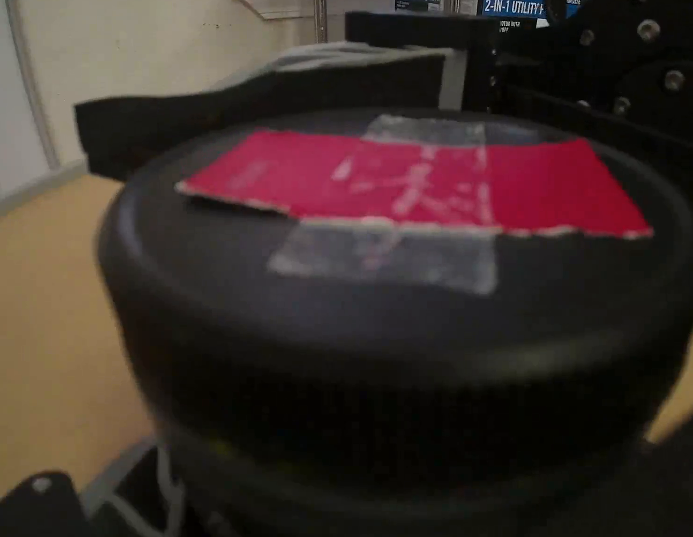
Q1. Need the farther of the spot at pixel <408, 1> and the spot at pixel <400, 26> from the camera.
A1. spot at pixel <408, 1>

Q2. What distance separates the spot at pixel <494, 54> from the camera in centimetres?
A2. 11.1

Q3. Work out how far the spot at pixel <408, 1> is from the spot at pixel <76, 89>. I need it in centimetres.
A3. 61.7

